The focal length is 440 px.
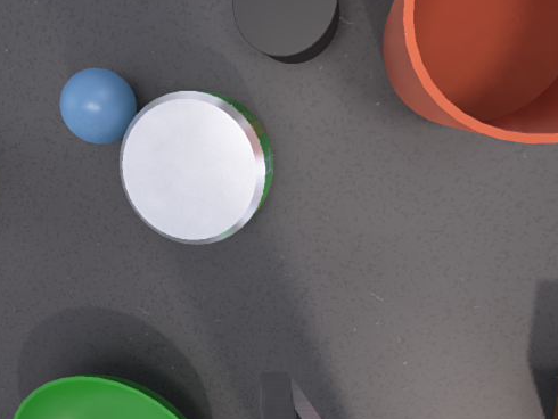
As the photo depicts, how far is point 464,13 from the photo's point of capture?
9.04 inches

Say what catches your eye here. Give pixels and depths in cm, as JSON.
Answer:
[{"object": "can", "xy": [196, 165], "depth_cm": 23.4}, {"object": "ball", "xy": [98, 105], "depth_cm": 22.9}, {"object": "mug", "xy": [513, 21], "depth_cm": 22.8}, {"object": "cylinder", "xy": [287, 1], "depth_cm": 20.0}]

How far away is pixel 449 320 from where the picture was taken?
0.888 feet

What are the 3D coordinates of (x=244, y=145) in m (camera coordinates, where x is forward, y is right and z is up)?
(0.228, -0.019, 0.033)

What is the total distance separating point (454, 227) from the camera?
10.15 inches

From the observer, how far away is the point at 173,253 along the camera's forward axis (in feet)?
0.942

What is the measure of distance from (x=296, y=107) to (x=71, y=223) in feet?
0.568

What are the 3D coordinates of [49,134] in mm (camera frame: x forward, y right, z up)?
(281, -154, 50)

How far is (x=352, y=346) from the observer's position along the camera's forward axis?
0.284 m

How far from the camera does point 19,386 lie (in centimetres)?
33.5

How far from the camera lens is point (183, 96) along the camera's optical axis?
0.228 meters

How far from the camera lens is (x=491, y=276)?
0.261 metres
